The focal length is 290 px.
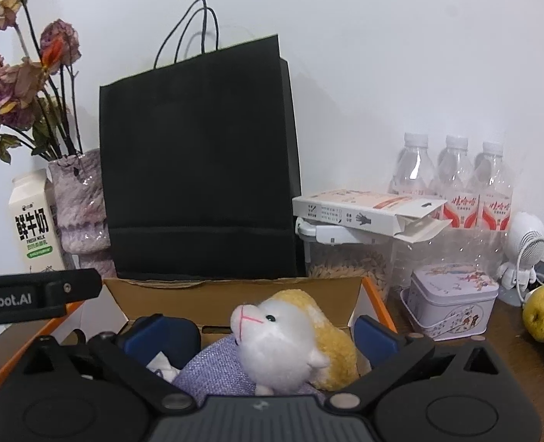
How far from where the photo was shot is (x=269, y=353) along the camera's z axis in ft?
0.50

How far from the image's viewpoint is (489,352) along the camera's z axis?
0.06 m

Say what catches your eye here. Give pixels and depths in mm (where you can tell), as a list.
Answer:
- white robot-shaped gadget [525,249]
- clear container [346,256]
- flat white carton [361,211]: 264 mm
- small printed tin [452,299]: 255 mm
- white-and-yellow plush lamb [284,343]: 157 mm
- black paper bag [199,163]: 301 mm

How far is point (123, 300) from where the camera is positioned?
0.33m

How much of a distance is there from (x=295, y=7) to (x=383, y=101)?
185 mm

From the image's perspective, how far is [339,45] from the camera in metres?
0.34

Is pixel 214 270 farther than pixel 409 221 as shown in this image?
Yes

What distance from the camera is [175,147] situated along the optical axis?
0.993 feet

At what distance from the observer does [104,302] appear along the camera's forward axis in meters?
0.31

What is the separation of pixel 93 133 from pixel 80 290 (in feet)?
1.41

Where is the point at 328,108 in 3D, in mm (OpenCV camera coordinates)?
(77, -155, 365)

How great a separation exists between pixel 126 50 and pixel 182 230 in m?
0.35

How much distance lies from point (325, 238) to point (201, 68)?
0.738ft

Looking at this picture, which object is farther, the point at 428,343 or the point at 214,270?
the point at 214,270

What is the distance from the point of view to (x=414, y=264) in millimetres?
332

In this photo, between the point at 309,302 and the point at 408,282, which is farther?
the point at 408,282

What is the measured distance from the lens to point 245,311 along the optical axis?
171 millimetres

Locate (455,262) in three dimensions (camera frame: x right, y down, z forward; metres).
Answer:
(0.250, 0.050, 0.328)
